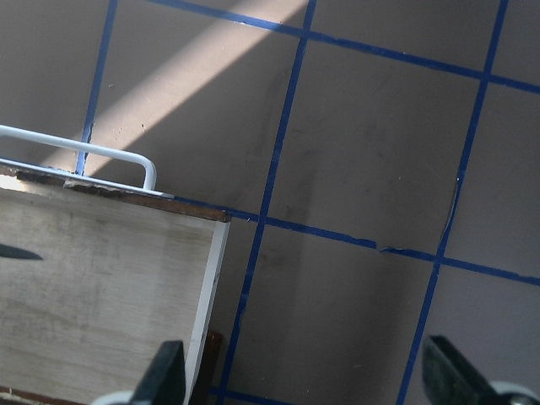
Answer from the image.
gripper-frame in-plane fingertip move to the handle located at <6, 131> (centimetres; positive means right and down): (-27, -11)
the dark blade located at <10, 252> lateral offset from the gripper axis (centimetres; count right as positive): -27
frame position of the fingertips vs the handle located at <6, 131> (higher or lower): lower
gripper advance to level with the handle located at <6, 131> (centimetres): 23
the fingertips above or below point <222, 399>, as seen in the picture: above
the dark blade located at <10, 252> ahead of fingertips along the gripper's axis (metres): 0.23
